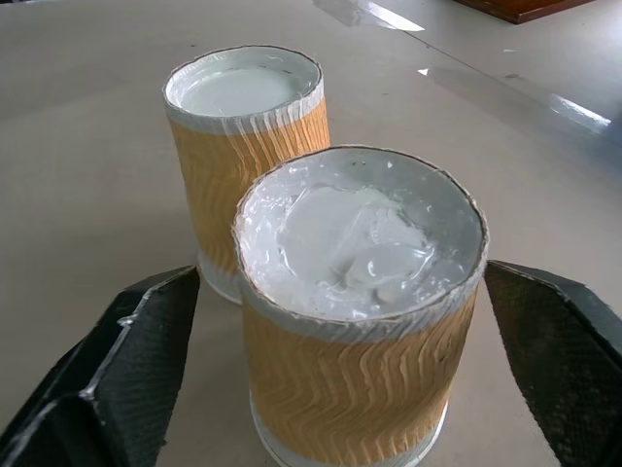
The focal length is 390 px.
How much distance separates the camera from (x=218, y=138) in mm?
116

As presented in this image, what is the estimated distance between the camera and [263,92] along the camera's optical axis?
0.426ft

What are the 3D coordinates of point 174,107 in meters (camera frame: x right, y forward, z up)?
(-0.042, 0.121, 0.040)

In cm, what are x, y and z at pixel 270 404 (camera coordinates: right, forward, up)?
(-0.9, 9.4, -4.2)

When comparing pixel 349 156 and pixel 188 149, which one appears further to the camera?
pixel 188 149

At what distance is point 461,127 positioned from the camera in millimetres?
241

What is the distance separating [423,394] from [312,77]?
0.103 m

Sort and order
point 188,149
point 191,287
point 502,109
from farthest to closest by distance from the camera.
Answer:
point 502,109 > point 188,149 > point 191,287

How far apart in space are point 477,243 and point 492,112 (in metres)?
0.209

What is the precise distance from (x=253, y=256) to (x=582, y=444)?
68mm

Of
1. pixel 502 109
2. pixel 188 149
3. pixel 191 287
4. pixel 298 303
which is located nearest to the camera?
pixel 298 303

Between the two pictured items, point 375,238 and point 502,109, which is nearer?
point 375,238

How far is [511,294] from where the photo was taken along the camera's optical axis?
86 mm

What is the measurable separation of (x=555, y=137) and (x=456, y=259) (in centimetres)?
20.3

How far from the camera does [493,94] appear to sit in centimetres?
26.5

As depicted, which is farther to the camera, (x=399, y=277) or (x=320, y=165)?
(x=320, y=165)

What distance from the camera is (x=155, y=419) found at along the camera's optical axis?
7.2 centimetres

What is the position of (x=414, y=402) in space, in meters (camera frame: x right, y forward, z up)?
(0.024, 0.084, -0.037)

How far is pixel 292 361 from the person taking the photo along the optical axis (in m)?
0.077

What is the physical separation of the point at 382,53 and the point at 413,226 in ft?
0.913

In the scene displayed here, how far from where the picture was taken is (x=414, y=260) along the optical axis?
0.078 metres

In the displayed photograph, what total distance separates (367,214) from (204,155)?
0.061 metres

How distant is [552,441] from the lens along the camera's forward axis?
0.072 metres
